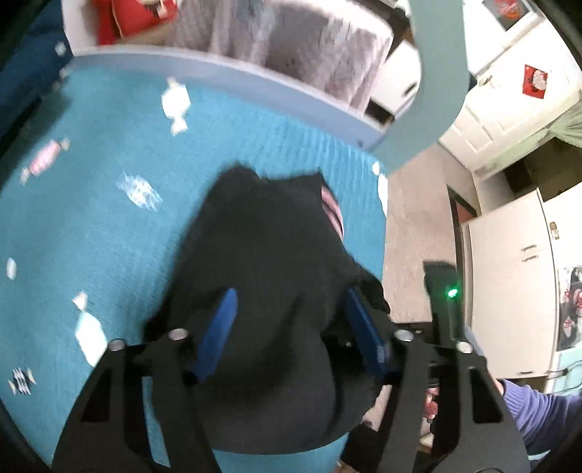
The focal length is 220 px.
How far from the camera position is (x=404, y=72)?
0.89 m

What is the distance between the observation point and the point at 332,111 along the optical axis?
437 mm

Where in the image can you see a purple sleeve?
(538, 415)

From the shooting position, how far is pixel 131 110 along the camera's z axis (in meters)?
0.34

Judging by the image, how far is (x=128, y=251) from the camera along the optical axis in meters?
0.29

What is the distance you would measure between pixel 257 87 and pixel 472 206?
218.2 centimetres

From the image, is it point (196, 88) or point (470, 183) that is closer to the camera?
point (196, 88)

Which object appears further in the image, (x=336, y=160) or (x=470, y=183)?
(x=470, y=183)

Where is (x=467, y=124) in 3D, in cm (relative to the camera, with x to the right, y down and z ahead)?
(159.5, -98.7, 135.6)

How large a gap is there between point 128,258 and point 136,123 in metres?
0.28

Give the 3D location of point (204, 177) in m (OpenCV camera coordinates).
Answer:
(-0.154, -0.100, 0.368)

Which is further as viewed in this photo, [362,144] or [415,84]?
[415,84]

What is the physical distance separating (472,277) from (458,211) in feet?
1.86

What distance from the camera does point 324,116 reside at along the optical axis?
1.487 feet

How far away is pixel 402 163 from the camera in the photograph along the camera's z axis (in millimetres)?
520

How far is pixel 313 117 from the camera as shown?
46.0 centimetres

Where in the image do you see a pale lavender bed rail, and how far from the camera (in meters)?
(225, 73), 0.371 meters

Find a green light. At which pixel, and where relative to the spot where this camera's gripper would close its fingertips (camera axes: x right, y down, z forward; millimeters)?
(453, 293), offset (163, 25, 45)

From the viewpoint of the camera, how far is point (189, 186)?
35.4 cm

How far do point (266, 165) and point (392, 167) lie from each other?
0.35m
